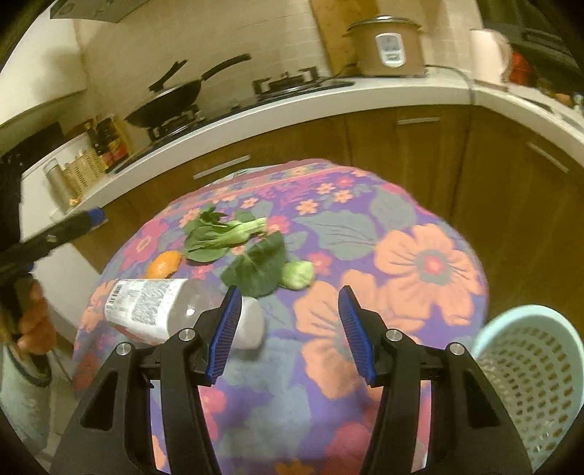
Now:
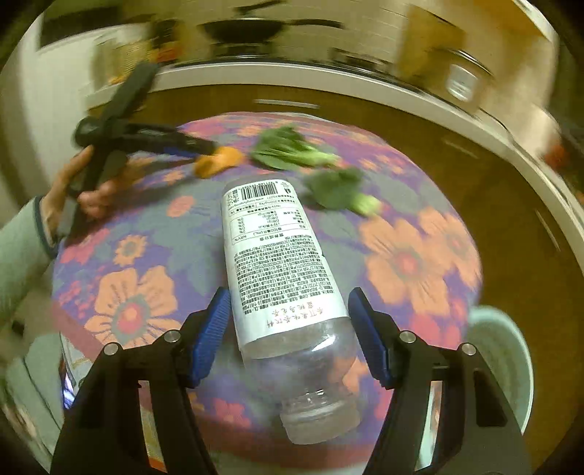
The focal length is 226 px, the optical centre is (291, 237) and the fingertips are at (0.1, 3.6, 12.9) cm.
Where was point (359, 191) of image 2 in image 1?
[288, 259]
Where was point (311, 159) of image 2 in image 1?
[239, 236]
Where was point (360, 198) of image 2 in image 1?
[289, 269]
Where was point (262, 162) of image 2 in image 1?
[193, 259]
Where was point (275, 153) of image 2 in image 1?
[202, 245]
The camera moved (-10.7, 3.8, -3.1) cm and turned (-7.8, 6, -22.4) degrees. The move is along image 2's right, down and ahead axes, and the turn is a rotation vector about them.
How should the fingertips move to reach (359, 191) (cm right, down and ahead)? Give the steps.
Same point in image 1: (288, 259)
Lens distortion: small
Without the rotation = (288, 259) rotated by (7.8, -6, 22.4) degrees = (263, 222)
Shift in x = 263 − 359 = -96 px
Pixels from centre = 263 − 291 = -28 px
Depth = (focal length × move right − pixels from centre × move ahead) ÷ shift = (226 × (-10.7) − (-28) × (-3.1)) ÷ (-96) = (-2418.2 − 86.8) ÷ (-96) = -2505 ÷ (-96) = 26.1 cm
Right of the camera ≈ 8.2 cm
Down from the camera ≈ -5.6 cm
Offset = (right, down, depth) − fingertips = (8.2, -5.6, 26.1) − (0.1, 3.6, 12.9) = (8.1, -9.2, 13.2) cm
If I closed now, would that point be between the fingertips? no
